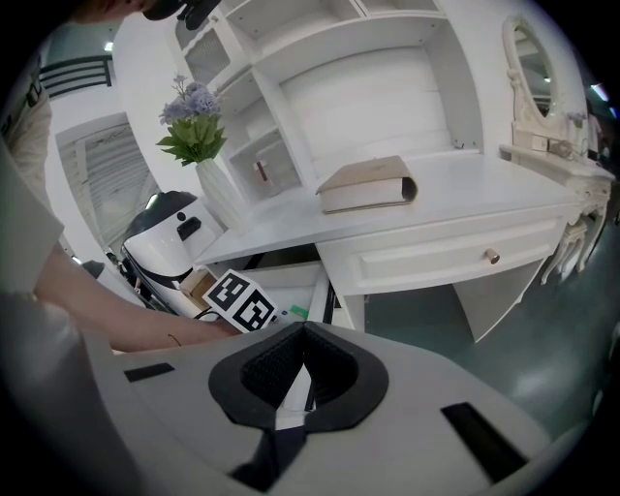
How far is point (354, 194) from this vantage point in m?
0.216

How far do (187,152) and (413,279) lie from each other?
536mm

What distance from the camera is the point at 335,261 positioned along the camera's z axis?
0.242 m

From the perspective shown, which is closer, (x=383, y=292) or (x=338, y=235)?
(x=338, y=235)

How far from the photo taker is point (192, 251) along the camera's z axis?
2.185 ft

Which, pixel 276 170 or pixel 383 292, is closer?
pixel 383 292

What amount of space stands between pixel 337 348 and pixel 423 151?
716 millimetres

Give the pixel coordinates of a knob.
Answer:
(493, 256)

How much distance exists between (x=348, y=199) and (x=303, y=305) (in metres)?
0.273

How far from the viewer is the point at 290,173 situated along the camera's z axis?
2.323ft

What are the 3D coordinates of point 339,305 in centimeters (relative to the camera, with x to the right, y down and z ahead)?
(7.6, 14.4, 34.8)

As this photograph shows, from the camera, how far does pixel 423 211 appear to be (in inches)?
6.45

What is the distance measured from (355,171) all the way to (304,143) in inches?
17.94

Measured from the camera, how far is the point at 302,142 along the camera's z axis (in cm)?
56.3

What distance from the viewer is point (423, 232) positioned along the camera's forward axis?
172 mm

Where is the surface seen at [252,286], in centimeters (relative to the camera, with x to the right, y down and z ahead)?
(-7.6, 5.2, 18.6)

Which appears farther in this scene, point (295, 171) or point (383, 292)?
point (295, 171)

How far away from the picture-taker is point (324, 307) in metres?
0.276
